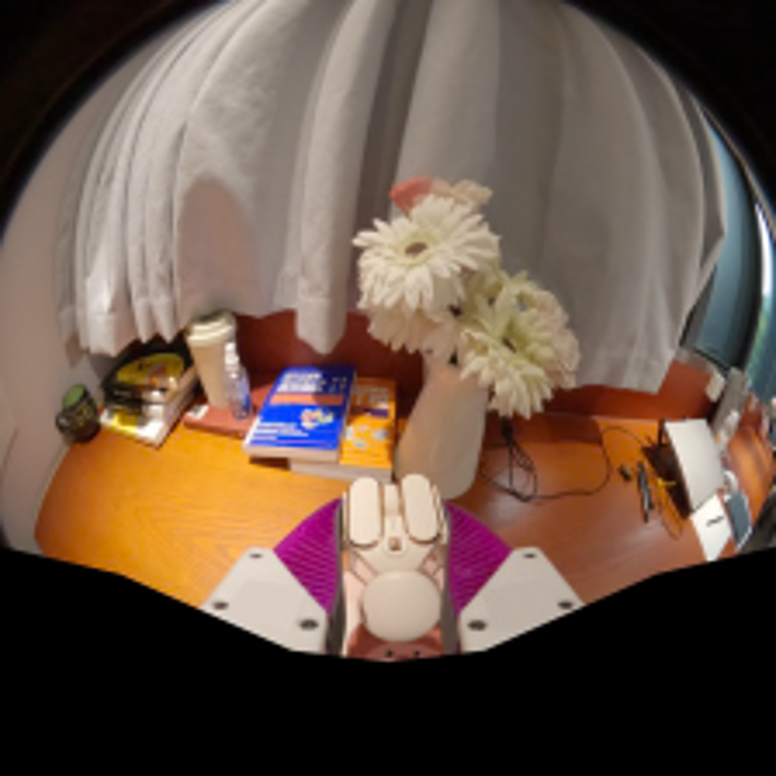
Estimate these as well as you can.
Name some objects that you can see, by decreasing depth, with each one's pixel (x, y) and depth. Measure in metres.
1. black cable: [517, 455]; 0.498 m
2. orange book: [368, 438]; 0.451 m
3. blue book: [303, 417]; 0.447 m
4. clear spray bottle: [237, 386]; 0.428 m
5. white paper cup: [206, 337]; 0.392 m
6. white vase: [441, 441]; 0.369 m
7. white flower: [396, 327]; 0.279 m
8. pink flower: [407, 195]; 0.250 m
9. white flower: [517, 344]; 0.241 m
10. white flower: [420, 261]; 0.214 m

